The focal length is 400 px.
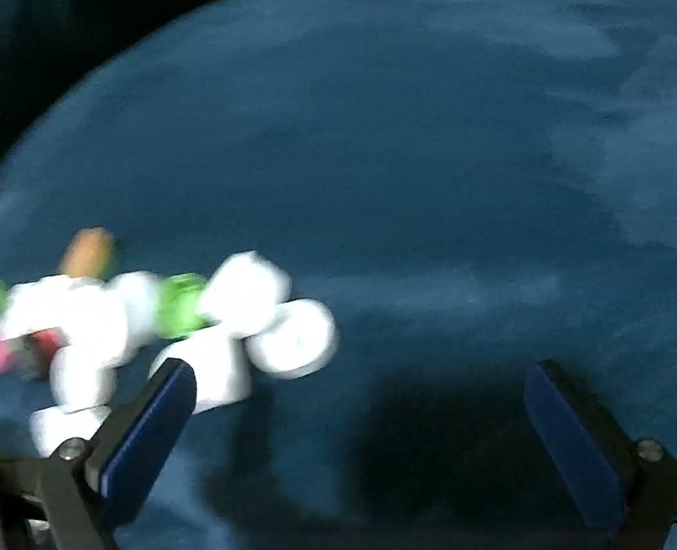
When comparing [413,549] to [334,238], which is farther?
[334,238]

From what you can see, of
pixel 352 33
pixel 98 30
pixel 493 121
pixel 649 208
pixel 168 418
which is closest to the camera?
pixel 168 418

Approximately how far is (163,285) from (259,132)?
0.113 metres

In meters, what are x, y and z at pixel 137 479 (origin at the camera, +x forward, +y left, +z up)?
(0.074, 0.046, -0.047)

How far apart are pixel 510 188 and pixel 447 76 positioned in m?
0.099

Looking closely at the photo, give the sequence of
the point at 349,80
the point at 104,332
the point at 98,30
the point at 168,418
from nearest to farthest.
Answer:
the point at 168,418 < the point at 104,332 < the point at 349,80 < the point at 98,30

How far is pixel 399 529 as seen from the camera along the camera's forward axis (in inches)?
4.71

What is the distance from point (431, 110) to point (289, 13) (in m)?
0.208

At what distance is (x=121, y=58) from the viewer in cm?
37.8

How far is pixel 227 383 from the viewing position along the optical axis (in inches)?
5.84

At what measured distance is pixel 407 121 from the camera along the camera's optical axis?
0.210 metres

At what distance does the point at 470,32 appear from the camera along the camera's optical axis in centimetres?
23.9

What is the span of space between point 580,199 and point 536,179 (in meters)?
0.024

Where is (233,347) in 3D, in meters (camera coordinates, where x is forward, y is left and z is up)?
(0.161, 0.044, -0.030)

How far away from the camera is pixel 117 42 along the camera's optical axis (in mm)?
374

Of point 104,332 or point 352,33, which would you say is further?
point 352,33

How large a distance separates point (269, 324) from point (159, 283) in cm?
8.9

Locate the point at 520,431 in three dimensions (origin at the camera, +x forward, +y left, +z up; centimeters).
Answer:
(12.3, -6.4, -5.6)

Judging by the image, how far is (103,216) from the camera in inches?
9.78

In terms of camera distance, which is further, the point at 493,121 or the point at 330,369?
the point at 493,121

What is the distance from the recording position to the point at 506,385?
0.132 m

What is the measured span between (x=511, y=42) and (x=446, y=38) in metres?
0.048

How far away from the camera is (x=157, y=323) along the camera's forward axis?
0.179m
